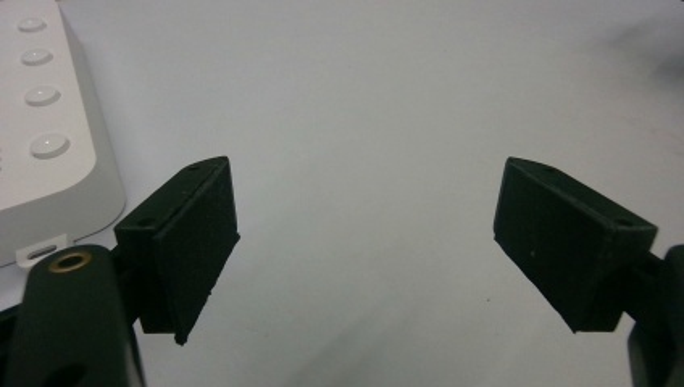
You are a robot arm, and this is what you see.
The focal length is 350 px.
So how far away from us is the spot at pixel (x=52, y=157) in this picture, in centimeters? Round it. Write numbers in words. -> fifteen centimetres
Checking: how far is the point located at (x=49, y=137) from my camera right now, in centimeters? Round it. Write numbers in words. -> sixteen centimetres
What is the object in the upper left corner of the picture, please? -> It is a white plastic object with rounded edges, a row of small round bumps and a small slotted tab, though its exact purpose isn't clear.
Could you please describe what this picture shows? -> Two dark gripper fingers are held open over a plain, pale surface, with part of a white plastic object with rounded corners and a row of small raised bumps at the left.
Which is farther out, the spot at pixel (x=544, y=266) or the spot at pixel (x=83, y=128)? -> the spot at pixel (x=83, y=128)
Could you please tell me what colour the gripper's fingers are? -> Black, or very dark green
